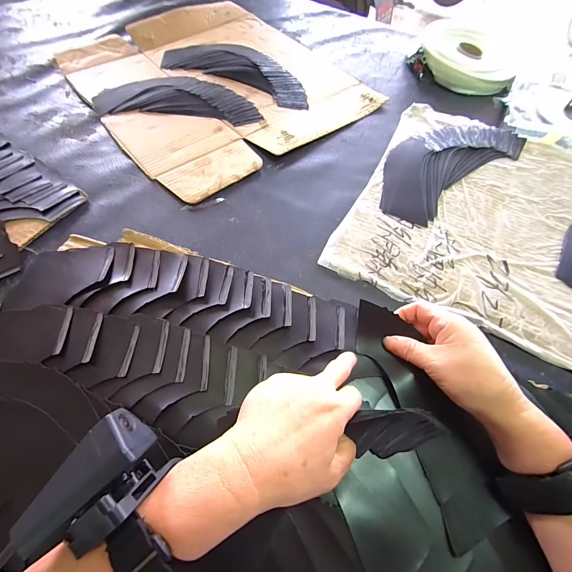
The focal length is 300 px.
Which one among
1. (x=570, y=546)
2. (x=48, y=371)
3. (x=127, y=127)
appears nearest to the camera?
(x=570, y=546)

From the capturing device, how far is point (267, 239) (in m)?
0.371

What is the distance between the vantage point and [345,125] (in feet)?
1.598

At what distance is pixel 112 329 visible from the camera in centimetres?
28.4

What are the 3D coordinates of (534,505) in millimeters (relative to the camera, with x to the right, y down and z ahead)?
(169, 149, 207)

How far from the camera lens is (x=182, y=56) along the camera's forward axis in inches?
22.82

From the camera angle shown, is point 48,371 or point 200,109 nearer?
point 48,371

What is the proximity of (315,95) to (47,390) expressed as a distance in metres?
0.550

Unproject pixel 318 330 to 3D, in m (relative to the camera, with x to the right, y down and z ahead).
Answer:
(0.031, 0.043, 0.293)

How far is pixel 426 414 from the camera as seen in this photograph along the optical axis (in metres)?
0.232

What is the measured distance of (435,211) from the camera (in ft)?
1.288

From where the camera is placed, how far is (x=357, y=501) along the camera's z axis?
0.745ft

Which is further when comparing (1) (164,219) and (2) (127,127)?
(2) (127,127)

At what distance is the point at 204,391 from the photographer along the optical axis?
25.8cm

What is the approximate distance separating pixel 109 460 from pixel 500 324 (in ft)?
1.206

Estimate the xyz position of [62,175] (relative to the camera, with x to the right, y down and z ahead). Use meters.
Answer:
(-0.298, -0.147, 0.405)

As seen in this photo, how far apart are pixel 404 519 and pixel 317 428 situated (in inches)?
4.32

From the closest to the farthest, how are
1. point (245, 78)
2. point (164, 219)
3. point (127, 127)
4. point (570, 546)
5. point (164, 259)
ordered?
point (570, 546) < point (164, 259) < point (164, 219) < point (127, 127) < point (245, 78)

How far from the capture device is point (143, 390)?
258 mm

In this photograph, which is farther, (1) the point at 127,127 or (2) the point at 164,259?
(1) the point at 127,127

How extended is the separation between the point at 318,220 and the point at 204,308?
0.600ft

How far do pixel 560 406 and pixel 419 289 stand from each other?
0.156m

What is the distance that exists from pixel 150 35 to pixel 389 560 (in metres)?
0.851
